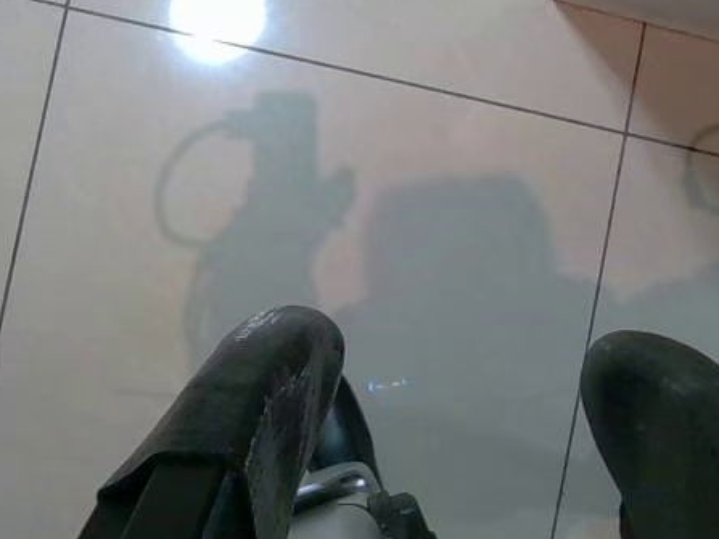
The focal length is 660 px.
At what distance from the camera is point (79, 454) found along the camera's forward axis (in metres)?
0.64

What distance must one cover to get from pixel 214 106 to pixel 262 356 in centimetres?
59.4

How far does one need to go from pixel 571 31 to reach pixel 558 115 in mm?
86

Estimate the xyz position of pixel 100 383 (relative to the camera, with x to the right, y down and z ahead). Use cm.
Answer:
(-25.0, 11.1, 63.8)

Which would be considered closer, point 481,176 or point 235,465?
point 235,465

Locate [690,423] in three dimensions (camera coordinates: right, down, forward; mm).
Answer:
(38, 18, 70)

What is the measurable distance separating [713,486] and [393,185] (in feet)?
1.96

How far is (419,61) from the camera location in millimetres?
650

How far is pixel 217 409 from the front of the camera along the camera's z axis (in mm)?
70

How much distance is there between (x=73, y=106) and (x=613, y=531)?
0.69 metres

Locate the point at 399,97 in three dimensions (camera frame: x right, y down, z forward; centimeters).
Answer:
(4.0, -17.0, 65.0)

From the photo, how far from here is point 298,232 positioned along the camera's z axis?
64.9 centimetres

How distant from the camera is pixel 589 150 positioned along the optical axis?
658mm

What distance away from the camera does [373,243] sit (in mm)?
653

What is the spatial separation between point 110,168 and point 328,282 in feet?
0.77

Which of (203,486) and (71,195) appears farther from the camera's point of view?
(71,195)

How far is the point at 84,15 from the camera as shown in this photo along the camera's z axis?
63.4 centimetres

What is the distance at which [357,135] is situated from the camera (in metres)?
0.65

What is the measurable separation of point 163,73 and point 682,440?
642 millimetres

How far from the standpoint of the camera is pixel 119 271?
0.64m

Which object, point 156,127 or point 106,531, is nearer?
point 106,531
